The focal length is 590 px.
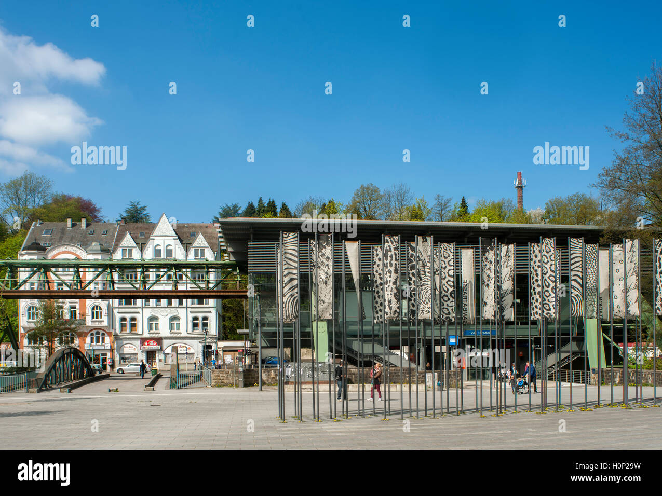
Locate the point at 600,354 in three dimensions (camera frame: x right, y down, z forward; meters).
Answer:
(8.62, 3.40, 18.75)

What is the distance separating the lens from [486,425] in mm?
15998

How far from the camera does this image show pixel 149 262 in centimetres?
4336

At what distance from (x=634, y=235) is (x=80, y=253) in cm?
6365

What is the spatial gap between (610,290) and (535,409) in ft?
15.6

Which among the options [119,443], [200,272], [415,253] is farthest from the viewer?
[200,272]

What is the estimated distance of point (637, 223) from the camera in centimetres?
3553

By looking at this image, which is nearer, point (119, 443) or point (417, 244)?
point (119, 443)

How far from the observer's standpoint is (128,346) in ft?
237

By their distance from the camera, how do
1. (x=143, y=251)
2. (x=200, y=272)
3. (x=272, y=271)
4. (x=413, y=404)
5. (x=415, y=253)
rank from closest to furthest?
(x=415, y=253) → (x=413, y=404) → (x=272, y=271) → (x=200, y=272) → (x=143, y=251)

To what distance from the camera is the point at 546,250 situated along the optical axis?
64.0 ft

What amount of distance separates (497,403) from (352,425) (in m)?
5.17

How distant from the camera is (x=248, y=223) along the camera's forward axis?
37609 mm

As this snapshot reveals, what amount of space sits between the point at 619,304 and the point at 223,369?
23225mm

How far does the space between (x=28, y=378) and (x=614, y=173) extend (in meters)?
37.0

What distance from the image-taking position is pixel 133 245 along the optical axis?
7767 cm

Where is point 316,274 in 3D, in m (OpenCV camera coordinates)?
(-0.42, 0.77, 16.95)

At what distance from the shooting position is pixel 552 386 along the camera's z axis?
34572 mm

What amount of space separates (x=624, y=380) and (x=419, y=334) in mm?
21004

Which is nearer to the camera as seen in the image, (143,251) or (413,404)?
(413,404)

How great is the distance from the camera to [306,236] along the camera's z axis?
40.6 m

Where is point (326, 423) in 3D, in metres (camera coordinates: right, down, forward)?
(-0.12, 5.07, 16.87)

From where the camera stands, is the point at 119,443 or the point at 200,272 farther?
the point at 200,272
